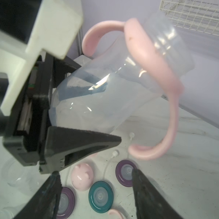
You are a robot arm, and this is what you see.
Compute the distance along the gripper's forward axis from the finger tips to the round teal collar at (100, 196). In cm, please.
Answer: Roughly 13 cm.
Advance the TCP 13 cm along its approach direction: would it remain short of the purple collar at (126, 173)? (Y/N)
Answer: Y.
how far in front of the tool tip is the eared pink dome cap at (82, 178), along the approach
In cm, please.
Answer: Roughly 16 cm.
